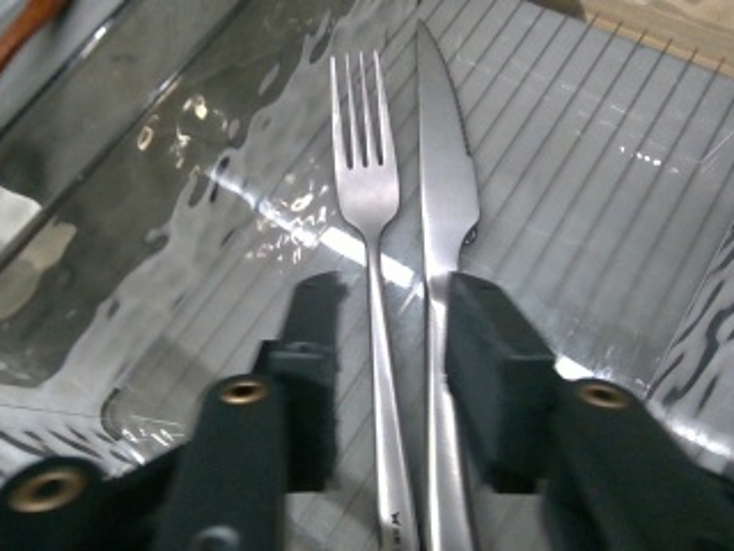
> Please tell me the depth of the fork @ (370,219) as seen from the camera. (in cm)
~18.5 cm.
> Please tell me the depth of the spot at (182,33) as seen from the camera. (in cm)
~15.1 cm.
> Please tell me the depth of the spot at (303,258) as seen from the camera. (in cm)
~18.3 cm.
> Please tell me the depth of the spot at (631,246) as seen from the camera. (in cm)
~17.8 cm.
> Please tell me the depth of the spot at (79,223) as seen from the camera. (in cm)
~11.8 cm.
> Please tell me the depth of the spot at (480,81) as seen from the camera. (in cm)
~20.5 cm.
